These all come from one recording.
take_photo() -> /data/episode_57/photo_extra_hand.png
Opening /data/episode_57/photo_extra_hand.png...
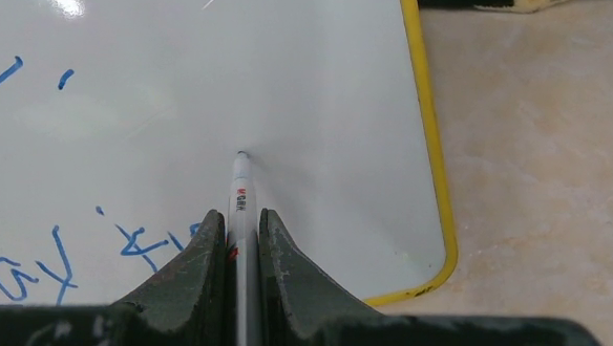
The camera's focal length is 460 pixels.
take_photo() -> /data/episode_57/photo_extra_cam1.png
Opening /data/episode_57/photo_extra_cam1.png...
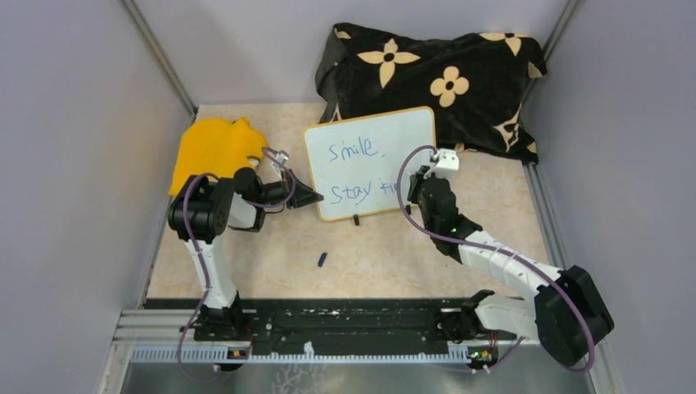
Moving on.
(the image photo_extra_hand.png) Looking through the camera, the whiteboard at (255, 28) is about 17.8 cm away.
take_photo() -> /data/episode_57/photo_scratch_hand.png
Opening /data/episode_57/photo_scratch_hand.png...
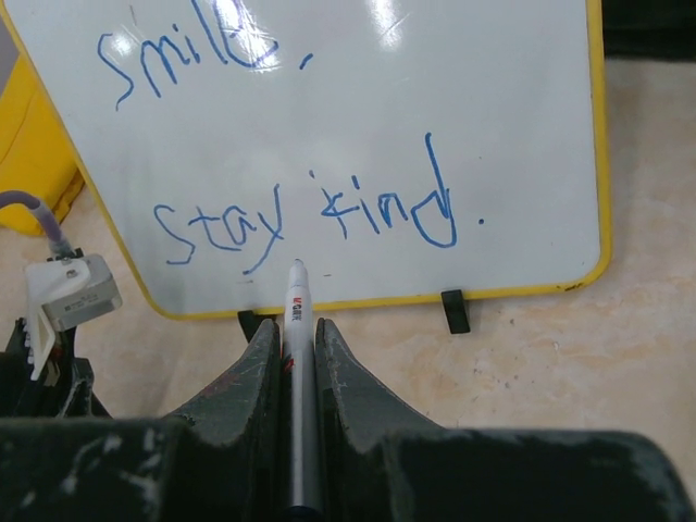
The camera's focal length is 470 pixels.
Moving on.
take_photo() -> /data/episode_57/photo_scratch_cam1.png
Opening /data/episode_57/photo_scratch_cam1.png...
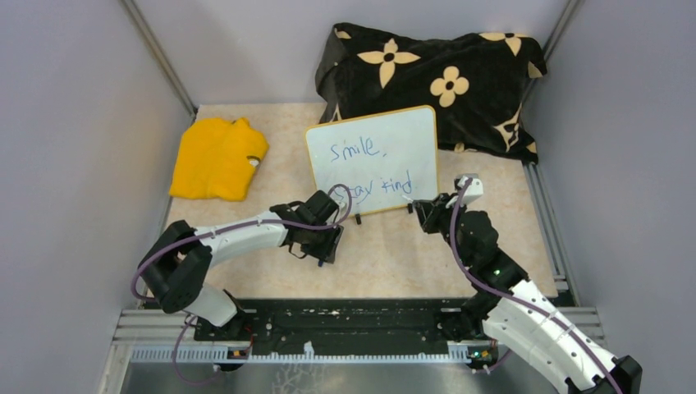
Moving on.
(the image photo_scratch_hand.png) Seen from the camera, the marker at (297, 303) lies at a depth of 15.8 cm.
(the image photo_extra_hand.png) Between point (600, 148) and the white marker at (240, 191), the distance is 25.1 cm.
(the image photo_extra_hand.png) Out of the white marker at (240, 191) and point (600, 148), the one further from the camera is point (600, 148).
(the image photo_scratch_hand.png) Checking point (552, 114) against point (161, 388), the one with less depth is point (552, 114).
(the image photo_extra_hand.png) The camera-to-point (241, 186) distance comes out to 16.4 cm.
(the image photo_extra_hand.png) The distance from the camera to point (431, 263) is 24.7 cm.
